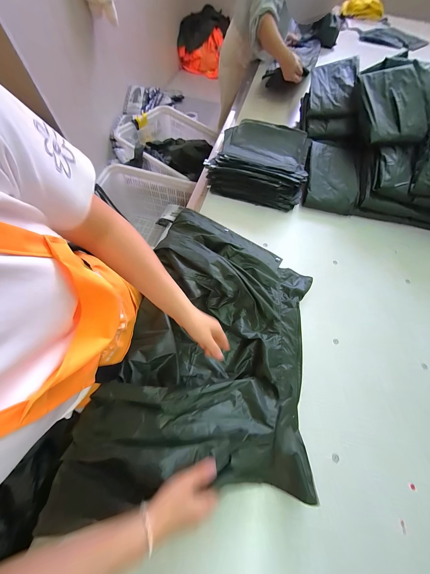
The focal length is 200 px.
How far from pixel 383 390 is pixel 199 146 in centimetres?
148.9

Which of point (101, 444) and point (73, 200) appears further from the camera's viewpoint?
point (101, 444)

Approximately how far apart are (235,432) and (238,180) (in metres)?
0.694

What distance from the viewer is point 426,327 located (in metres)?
0.548

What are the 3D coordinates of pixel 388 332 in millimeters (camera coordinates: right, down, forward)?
(477, 125, 552)

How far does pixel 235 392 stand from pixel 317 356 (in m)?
0.252

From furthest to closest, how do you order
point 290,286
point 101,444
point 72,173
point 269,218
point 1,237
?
point 269,218, point 290,286, point 101,444, point 72,173, point 1,237

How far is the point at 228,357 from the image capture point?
0.478 m

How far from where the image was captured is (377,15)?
61.31 inches

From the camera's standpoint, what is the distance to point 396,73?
720 millimetres

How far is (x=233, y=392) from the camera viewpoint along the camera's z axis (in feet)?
1.378

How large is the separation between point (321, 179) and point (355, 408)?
0.710 m

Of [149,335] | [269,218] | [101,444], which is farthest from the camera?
[269,218]

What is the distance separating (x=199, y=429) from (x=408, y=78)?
4.219 ft

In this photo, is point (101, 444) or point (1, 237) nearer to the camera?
point (1, 237)

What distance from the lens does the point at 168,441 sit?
1.155 feet

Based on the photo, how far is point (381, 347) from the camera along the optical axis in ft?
1.763

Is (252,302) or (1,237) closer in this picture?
(1,237)

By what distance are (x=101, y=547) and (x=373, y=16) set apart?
3081mm

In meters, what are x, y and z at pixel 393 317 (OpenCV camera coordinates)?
(0.503, 0.087, 0.564)

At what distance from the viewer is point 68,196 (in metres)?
0.222

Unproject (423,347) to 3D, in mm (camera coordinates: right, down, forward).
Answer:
(547, 160, 527)

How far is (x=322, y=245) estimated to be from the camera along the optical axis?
63.7cm
